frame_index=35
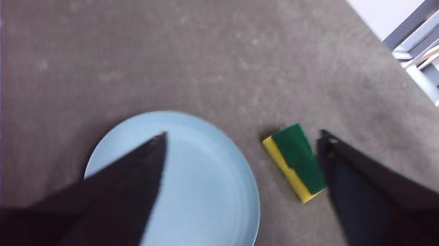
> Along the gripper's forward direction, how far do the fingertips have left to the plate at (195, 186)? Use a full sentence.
Projected onto the approach axis, the distance from the fingertips to the plate at (195, 186) comes to 21.5 centimetres.
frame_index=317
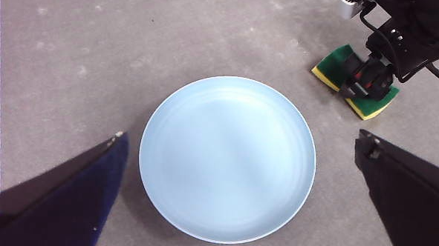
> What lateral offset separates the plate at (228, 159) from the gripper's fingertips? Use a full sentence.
Taken left-right from the claw, the plate at (228, 159) is located 1.8 centimetres left.
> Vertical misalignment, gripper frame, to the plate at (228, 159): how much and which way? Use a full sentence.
Aligning the fingers with the plate at (228, 159), as seen in the wrist camera, takes a vertical move of 16.0 centimetres down.
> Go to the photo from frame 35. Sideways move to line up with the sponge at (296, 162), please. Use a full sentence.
The arm's lateral step to align the jaws with the sponge at (296, 162) is 7.7 centimetres right.
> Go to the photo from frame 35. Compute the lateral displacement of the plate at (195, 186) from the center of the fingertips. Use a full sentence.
The arm's lateral step to align the jaws with the plate at (195, 186) is 5.7 centimetres left.
